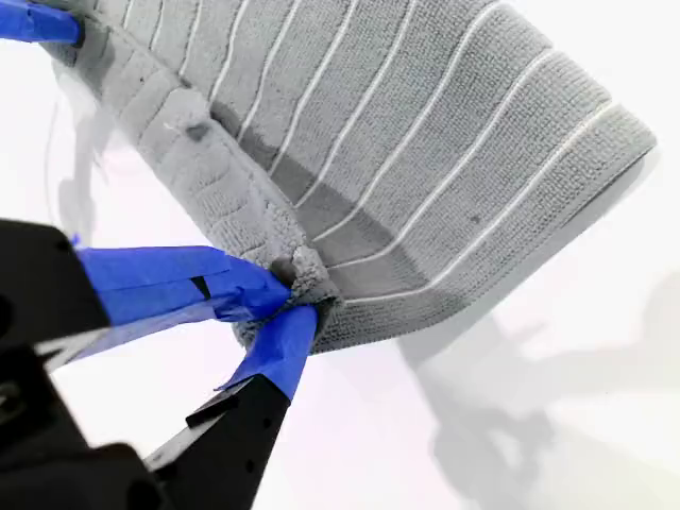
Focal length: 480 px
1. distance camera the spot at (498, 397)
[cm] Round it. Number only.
18
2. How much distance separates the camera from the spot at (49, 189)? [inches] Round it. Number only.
13
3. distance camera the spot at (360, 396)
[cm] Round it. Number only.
21
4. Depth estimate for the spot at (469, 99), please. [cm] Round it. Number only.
15
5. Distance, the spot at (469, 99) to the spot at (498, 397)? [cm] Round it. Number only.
11
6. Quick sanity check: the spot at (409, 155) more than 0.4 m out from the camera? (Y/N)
N
